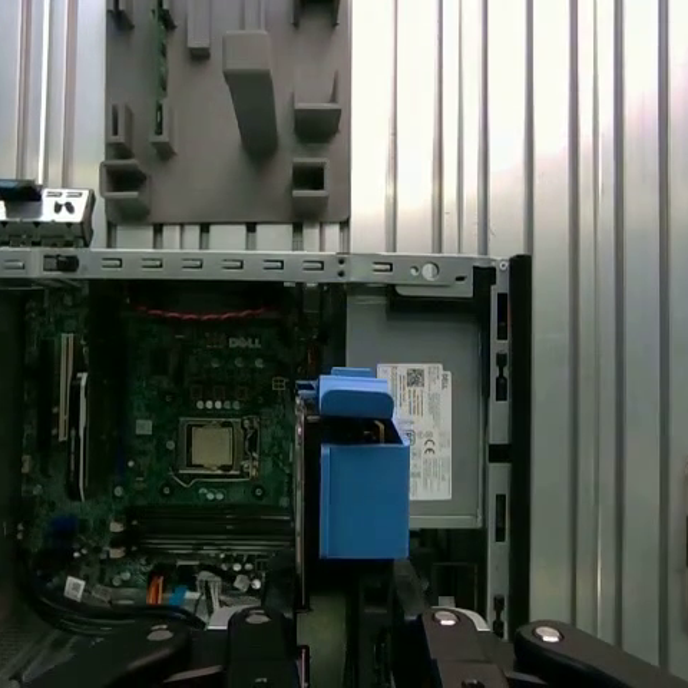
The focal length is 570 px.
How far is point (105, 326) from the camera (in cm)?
42.0
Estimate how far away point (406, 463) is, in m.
0.13
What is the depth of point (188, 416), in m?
0.46
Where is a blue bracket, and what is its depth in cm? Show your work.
Position in the image: (361, 447)
Endpoints: (322, 469), (408, 458)
Apparent span = √((408 - 322)² + (469 - 458)²) = 87 px
True span ≈ 2.0 cm
Depth = focal length × true span / apparent span = 570 × 2.0 / 87 = 13.1 cm
